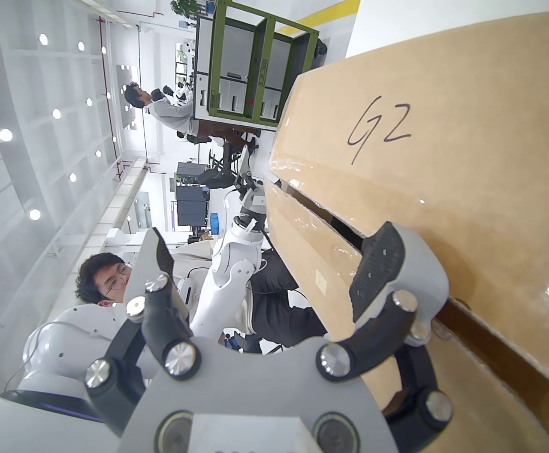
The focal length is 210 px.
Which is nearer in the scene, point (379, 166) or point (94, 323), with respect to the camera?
point (379, 166)

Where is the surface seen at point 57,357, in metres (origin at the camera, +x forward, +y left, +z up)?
(0.279, 0.306, -0.202)

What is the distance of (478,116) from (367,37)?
0.369 meters

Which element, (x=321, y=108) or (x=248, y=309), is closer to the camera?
(x=321, y=108)

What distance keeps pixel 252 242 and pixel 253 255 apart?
0.096ft

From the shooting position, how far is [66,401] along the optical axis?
0.803 ft

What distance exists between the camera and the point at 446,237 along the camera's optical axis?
87mm

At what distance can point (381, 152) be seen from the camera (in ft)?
0.380

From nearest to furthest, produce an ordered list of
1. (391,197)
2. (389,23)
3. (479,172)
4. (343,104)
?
(479,172)
(391,197)
(343,104)
(389,23)

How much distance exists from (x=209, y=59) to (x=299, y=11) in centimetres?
98.4

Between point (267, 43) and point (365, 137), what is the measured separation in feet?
5.218

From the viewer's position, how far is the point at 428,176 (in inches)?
3.67

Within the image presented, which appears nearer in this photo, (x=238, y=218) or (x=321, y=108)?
(x=321, y=108)

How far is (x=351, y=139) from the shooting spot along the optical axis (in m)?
0.136

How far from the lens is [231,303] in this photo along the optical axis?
0.455m

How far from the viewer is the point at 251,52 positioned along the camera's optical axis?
1.544m

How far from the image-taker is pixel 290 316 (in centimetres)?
88.8

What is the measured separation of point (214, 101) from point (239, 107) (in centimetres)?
36.2

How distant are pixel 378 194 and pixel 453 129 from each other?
0.149ft

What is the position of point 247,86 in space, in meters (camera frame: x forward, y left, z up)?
(1.651, 0.140, 1.106)

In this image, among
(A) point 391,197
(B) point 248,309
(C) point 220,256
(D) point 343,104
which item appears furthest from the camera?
(B) point 248,309

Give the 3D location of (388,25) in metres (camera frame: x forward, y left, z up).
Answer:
(0.276, -0.187, 0.292)

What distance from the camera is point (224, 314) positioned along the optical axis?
0.464 meters
